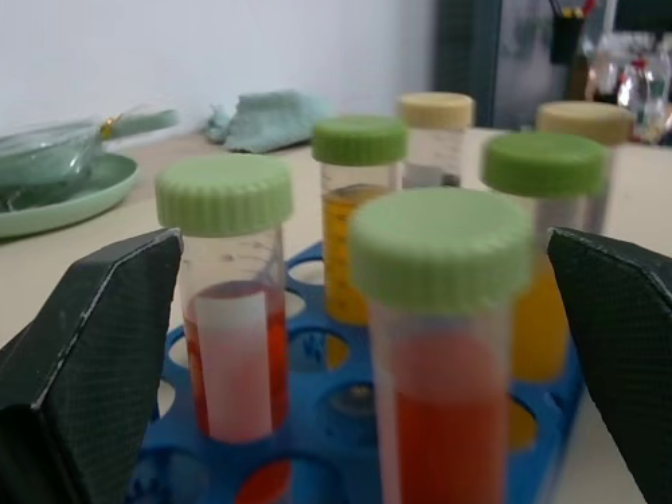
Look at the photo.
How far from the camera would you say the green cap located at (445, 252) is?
approximately 9.4 cm
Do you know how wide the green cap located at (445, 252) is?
approximately 3.4 cm
